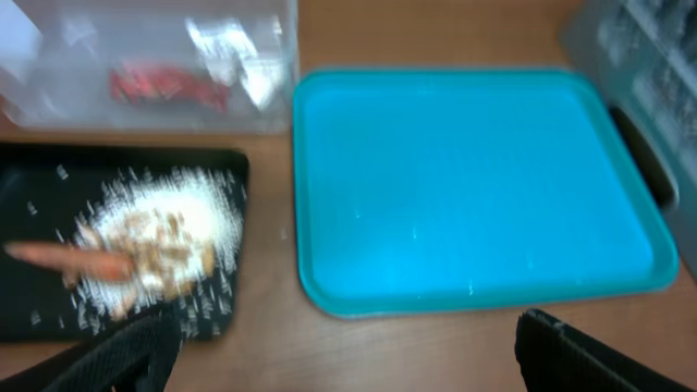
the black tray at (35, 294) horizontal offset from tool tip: left 283 mm
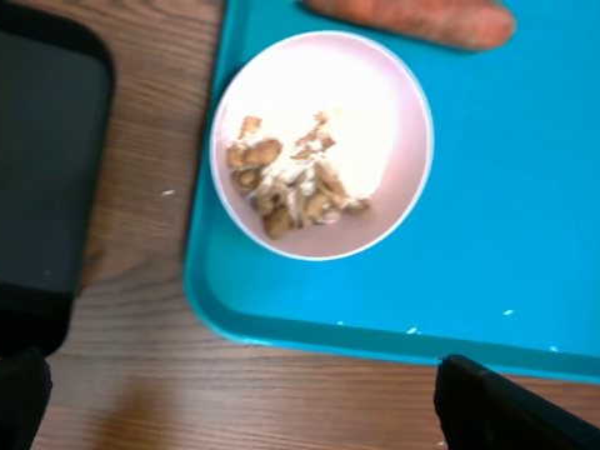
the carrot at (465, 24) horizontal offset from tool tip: right 128 mm
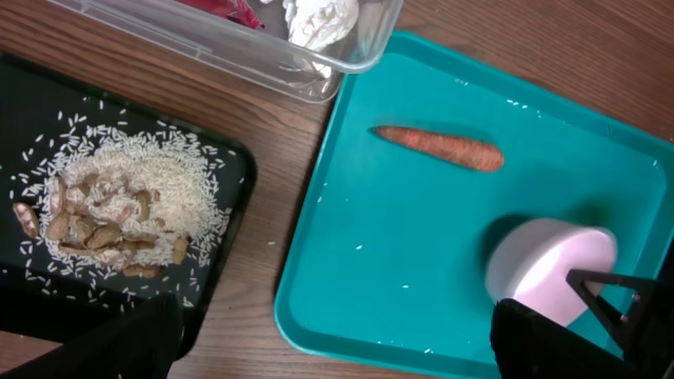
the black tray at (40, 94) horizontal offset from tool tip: left 222 mm
